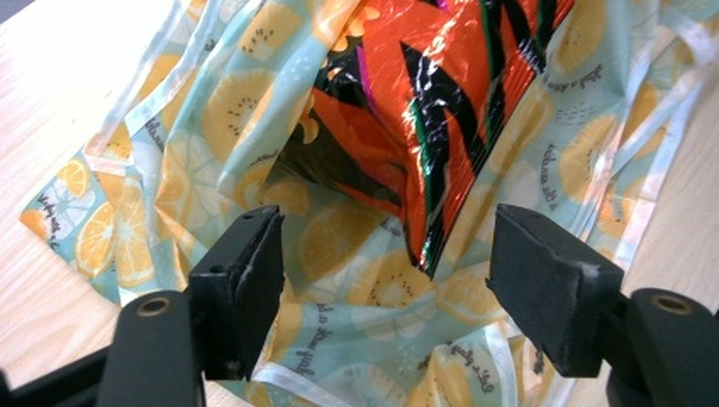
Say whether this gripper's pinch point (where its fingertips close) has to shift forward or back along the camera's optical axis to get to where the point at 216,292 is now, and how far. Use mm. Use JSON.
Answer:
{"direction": "back", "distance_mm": 47}

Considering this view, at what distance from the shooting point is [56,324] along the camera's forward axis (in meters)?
0.208

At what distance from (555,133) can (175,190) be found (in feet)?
0.665

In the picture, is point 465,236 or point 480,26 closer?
point 480,26

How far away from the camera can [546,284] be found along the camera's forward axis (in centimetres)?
7.7

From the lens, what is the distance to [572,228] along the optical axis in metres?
0.187

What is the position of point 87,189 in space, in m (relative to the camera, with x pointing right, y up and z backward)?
(-0.174, 0.009, -0.233)

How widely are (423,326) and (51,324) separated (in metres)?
0.210

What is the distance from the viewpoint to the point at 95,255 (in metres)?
0.212

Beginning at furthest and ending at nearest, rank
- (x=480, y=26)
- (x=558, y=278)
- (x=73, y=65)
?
(x=73, y=65), (x=480, y=26), (x=558, y=278)

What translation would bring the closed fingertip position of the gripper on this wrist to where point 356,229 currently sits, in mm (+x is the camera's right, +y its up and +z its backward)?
(-11, -5, -66)

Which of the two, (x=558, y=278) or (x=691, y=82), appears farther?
(x=691, y=82)

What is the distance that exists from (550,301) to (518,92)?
3.13 inches

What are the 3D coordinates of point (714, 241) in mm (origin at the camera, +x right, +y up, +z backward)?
(168, -18, -173)

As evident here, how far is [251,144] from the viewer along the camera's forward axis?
0.145 m

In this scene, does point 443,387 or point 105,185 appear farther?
point 105,185

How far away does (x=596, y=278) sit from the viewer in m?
0.067

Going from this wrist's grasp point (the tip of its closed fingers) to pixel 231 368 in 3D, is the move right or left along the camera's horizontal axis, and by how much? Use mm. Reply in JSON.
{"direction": "left", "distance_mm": 34}

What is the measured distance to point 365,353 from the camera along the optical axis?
0.146 m

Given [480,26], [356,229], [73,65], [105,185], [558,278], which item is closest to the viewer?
[558,278]

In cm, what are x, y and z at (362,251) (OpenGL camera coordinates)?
(0.1, -2.3, -17.5)

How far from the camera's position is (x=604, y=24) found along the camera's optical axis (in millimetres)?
208

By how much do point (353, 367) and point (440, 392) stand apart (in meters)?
0.036

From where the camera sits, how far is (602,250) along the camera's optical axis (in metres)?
0.180

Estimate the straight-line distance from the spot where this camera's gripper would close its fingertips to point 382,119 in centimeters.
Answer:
3.5

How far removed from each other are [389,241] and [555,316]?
10.3 cm

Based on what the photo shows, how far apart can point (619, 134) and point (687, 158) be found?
0.108 feet
